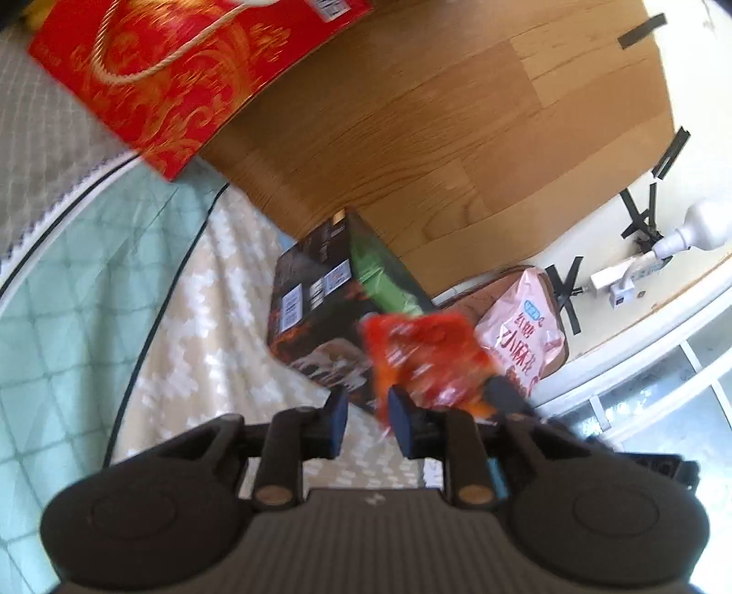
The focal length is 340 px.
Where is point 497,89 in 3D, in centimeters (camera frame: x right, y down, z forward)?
(12.5, -22.8, 27.5)

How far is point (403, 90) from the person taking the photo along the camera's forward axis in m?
0.28

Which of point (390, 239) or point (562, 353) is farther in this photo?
point (562, 353)

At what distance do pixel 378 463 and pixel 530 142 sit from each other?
0.36 meters

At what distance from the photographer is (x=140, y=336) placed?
0.14 metres

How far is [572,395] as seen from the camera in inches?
26.85

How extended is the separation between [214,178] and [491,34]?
29.9 centimetres

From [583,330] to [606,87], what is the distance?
0.49m

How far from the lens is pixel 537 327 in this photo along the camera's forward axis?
1.495ft

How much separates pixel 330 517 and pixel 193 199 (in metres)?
0.25

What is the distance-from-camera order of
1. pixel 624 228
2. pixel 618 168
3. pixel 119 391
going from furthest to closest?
pixel 624 228 > pixel 618 168 > pixel 119 391

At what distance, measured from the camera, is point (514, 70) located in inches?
10.19

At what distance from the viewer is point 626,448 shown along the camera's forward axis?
0.52 metres

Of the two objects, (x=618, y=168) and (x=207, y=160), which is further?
(x=618, y=168)

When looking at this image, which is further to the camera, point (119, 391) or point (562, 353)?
point (562, 353)

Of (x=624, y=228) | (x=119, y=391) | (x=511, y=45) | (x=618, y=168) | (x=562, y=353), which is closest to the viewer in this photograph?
(x=119, y=391)

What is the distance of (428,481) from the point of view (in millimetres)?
316

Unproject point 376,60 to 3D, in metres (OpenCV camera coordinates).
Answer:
(0.002, -0.237, 0.254)

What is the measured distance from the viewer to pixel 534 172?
0.34 meters

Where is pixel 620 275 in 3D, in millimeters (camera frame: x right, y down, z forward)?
(406, -64, 454)

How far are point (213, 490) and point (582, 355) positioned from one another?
2.632ft

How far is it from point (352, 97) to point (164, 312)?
0.26m

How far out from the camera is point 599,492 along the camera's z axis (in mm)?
50
